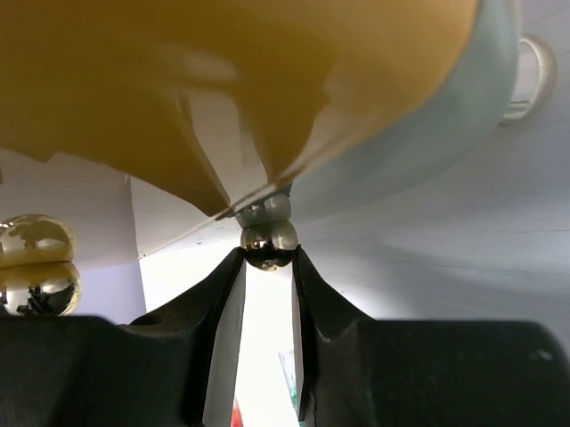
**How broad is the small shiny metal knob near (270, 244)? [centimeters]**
Approx. 2.1 centimeters.

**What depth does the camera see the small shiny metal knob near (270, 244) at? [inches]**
Approx. 5.3 inches.

